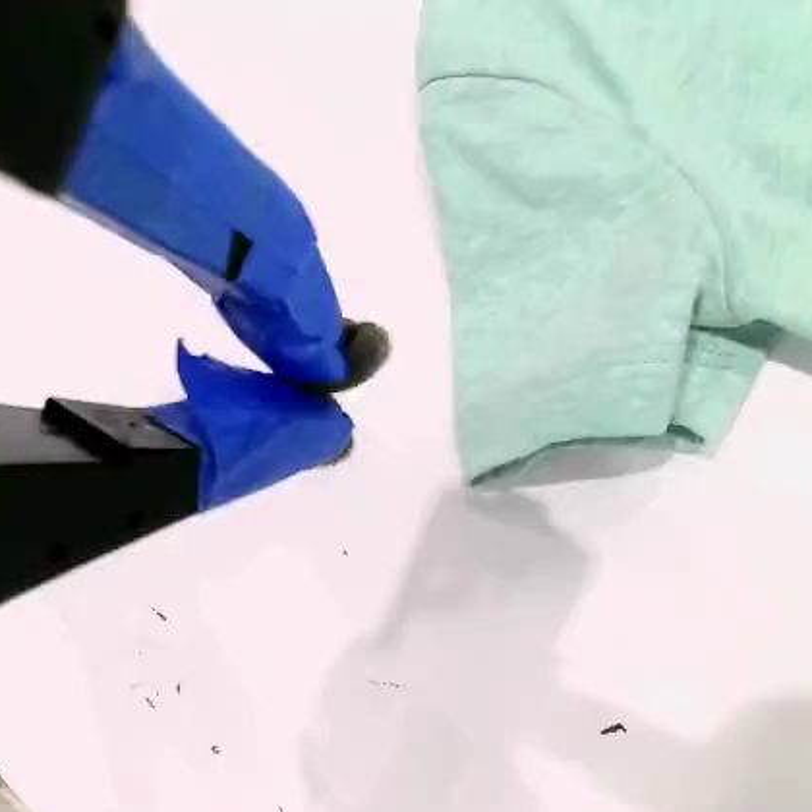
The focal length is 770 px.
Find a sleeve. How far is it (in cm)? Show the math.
Location: (579, 240)
Edges: (568, 97), (607, 439)
Apparent size = √((607 - 568)² + (439 - 97)²) = 344 px
Physical size ≈ 6.5 cm
Depth = focal length · physical size / apparent size = 770 · 6.5 / 344 = 14.5 cm
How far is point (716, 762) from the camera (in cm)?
13.7
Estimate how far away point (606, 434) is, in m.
0.136
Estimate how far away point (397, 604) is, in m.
0.170
